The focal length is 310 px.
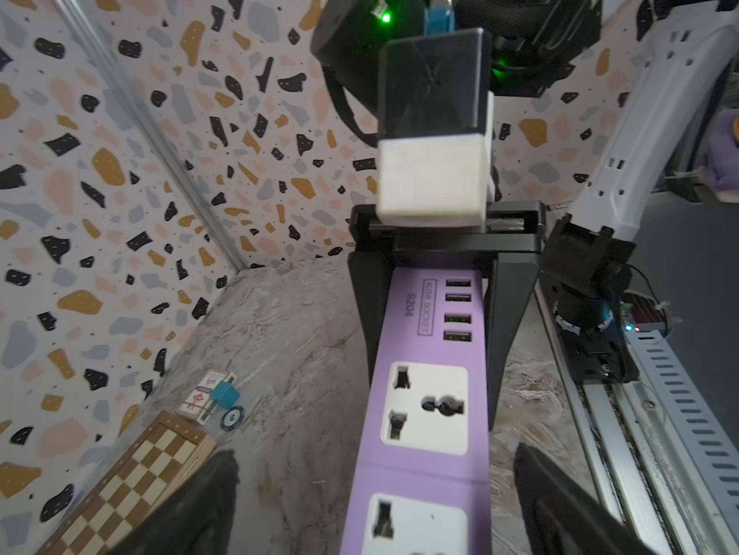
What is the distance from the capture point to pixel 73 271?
0.541 metres

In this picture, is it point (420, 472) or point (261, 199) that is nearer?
point (420, 472)

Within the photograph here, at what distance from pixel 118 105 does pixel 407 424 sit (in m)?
0.838

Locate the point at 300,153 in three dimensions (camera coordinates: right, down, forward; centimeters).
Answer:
(-15.3, -25.6, 70.8)

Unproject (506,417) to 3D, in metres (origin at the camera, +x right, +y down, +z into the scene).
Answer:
(0.173, 0.164, 0.379)

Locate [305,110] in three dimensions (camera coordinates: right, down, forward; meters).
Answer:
(-0.132, -0.320, 0.656)

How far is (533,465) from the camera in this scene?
0.261ft

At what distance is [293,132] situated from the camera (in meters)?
0.684

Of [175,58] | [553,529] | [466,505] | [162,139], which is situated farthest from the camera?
[162,139]

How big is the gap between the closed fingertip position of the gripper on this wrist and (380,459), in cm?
1.6

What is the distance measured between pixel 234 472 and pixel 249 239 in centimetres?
83.2

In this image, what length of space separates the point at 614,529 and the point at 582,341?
0.427 meters

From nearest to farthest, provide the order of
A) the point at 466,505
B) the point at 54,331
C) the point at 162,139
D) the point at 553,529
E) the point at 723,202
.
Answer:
the point at 553,529
the point at 466,505
the point at 54,331
the point at 723,202
the point at 162,139

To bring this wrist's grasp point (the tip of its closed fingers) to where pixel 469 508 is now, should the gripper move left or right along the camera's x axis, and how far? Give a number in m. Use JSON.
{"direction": "right", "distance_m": 0.029}

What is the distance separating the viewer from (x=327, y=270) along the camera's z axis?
2.439 feet

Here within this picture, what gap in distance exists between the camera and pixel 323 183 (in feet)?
2.429

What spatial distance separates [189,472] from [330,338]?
27.2 cm

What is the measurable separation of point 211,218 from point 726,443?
97.6cm

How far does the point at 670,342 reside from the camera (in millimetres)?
386

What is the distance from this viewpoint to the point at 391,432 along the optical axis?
0.116 meters

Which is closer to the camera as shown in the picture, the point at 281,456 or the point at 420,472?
the point at 420,472

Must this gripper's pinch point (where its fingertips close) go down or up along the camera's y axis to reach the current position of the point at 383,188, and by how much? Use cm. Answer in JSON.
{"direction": "up", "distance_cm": 7.8}

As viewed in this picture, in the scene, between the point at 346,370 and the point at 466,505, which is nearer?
the point at 466,505

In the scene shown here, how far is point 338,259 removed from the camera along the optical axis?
767 mm

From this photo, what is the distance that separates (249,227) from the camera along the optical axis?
32.97 inches

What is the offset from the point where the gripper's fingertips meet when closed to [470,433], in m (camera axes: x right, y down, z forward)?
(0.034, -0.002, 0.015)

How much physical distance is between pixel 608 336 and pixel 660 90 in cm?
26.9
